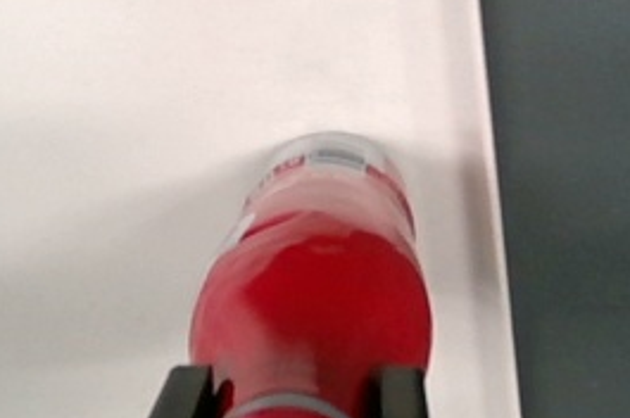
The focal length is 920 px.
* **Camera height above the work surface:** 28 cm
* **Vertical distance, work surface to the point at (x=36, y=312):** 0 cm
